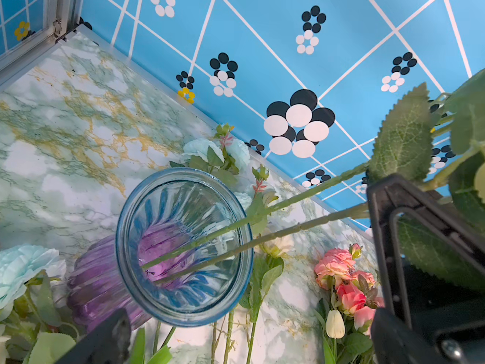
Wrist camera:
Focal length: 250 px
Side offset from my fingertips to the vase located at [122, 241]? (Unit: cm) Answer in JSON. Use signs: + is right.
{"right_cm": -7.2}
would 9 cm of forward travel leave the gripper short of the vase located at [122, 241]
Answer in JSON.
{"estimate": false}
